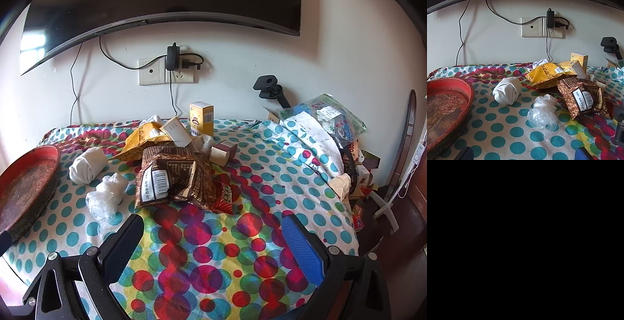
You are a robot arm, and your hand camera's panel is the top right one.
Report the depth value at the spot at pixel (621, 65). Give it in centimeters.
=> 46.5 cm
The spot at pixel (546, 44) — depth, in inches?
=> 21.0 in
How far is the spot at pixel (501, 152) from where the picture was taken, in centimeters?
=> 17.4 cm
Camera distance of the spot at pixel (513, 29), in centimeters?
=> 51.1 cm
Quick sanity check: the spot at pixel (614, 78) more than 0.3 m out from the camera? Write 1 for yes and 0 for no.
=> 1
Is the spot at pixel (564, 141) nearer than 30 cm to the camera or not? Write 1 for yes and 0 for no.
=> 1
